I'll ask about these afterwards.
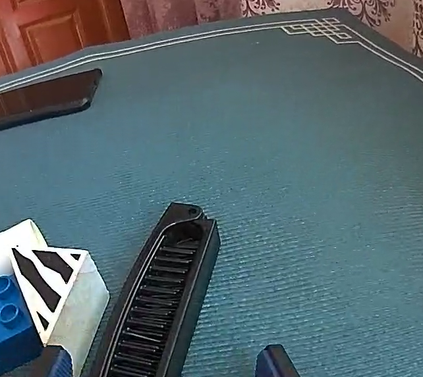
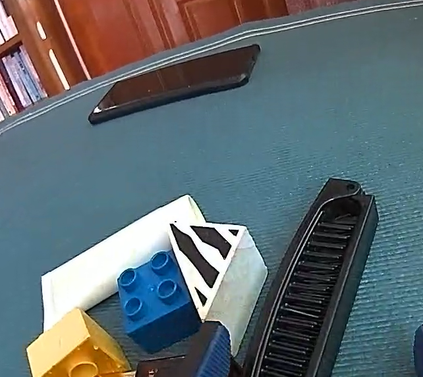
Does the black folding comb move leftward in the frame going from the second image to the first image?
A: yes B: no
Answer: A
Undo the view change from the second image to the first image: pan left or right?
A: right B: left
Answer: B
